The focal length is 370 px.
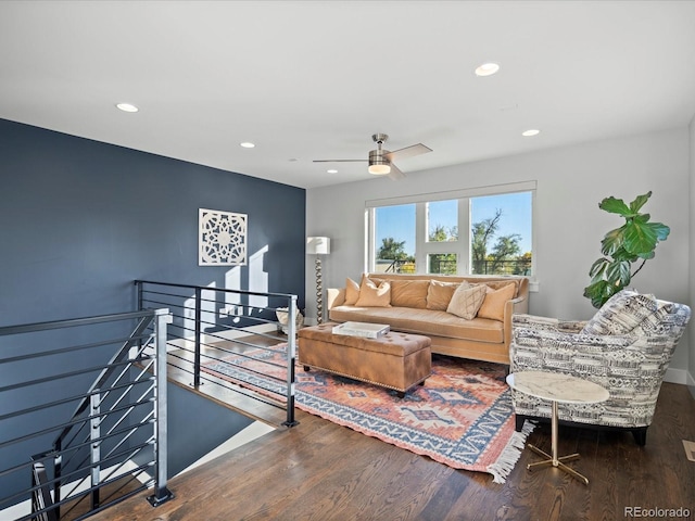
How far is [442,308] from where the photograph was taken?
4.78 meters

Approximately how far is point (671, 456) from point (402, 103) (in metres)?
3.00

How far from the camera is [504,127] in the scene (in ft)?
11.9

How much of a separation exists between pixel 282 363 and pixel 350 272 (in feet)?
7.77

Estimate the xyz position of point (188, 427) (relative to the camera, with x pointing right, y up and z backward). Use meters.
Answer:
(-1.51, -1.59, -3.56)

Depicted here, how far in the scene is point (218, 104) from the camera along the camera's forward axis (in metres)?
3.11

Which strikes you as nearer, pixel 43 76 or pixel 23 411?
pixel 23 411

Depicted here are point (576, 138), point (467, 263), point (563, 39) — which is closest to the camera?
point (563, 39)

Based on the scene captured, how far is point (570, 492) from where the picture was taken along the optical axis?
1.92 m

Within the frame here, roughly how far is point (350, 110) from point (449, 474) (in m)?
2.77

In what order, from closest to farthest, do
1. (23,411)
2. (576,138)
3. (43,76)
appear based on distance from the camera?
(23,411) < (43,76) < (576,138)

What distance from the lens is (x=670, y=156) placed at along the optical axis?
12.1 ft

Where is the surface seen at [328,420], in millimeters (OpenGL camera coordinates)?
(-141, -1186, -2768)

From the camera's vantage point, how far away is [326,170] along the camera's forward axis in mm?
5387

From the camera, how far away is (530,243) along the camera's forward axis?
15.1ft

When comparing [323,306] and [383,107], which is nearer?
[383,107]

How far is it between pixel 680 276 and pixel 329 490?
12.7 ft

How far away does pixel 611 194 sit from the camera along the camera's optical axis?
400 centimetres

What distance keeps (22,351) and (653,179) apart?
20.7 feet

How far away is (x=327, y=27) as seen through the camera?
2.08 metres

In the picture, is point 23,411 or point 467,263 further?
point 467,263

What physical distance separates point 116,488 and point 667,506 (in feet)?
14.1

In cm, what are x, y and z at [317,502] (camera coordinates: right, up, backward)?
(-15, -120, -186)
